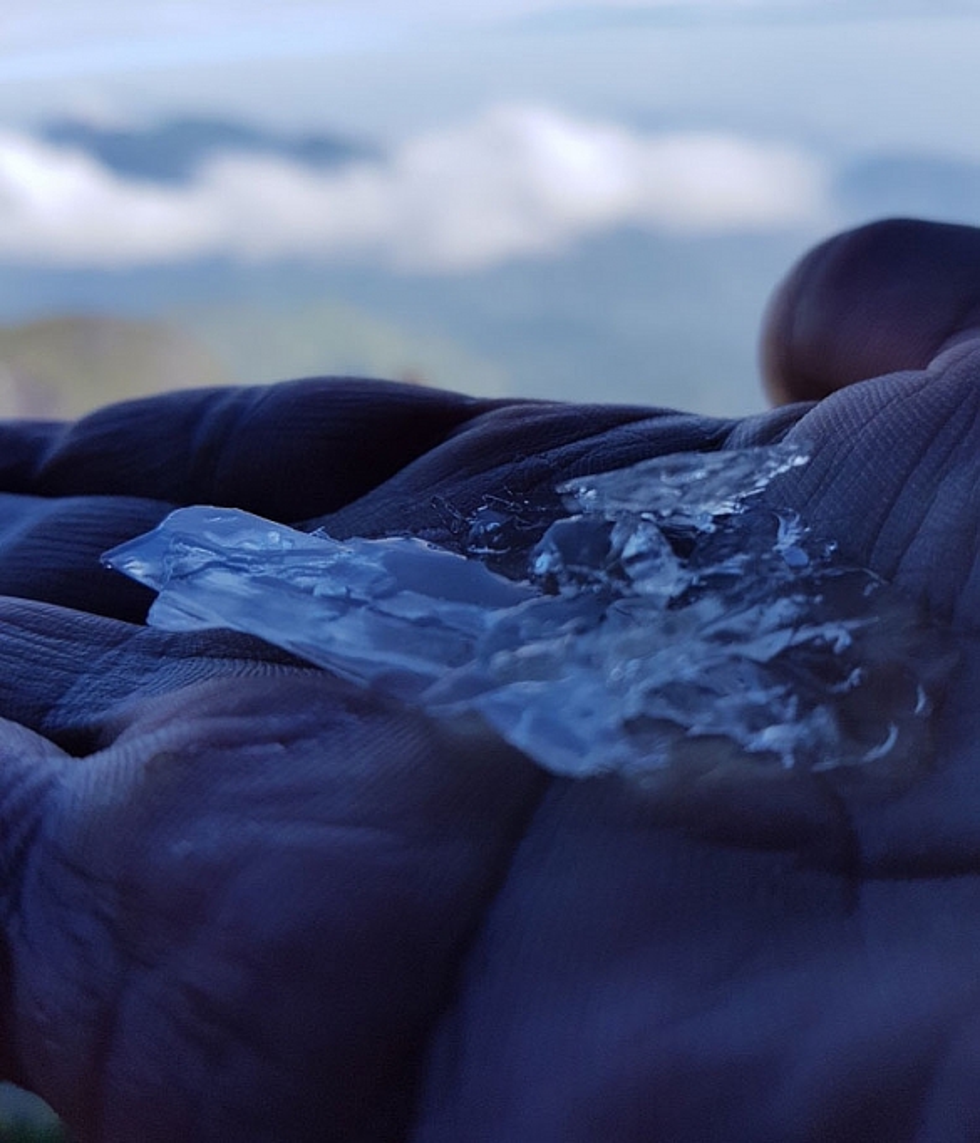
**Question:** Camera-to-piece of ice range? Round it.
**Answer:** 6 inches.

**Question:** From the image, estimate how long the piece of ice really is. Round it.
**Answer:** 3 inches.

